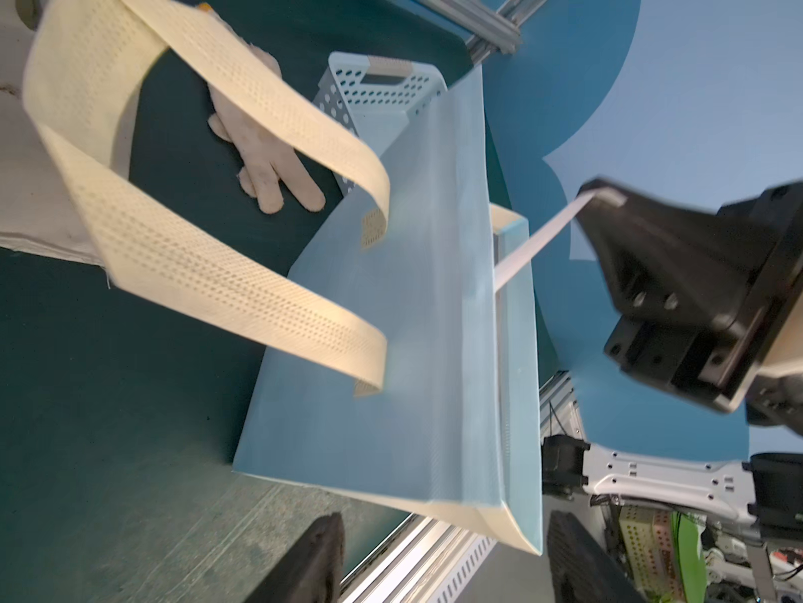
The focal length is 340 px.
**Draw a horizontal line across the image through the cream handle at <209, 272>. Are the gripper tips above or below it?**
Below.

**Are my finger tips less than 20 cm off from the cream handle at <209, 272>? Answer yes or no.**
Yes.

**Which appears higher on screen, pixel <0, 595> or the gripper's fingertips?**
The gripper's fingertips.

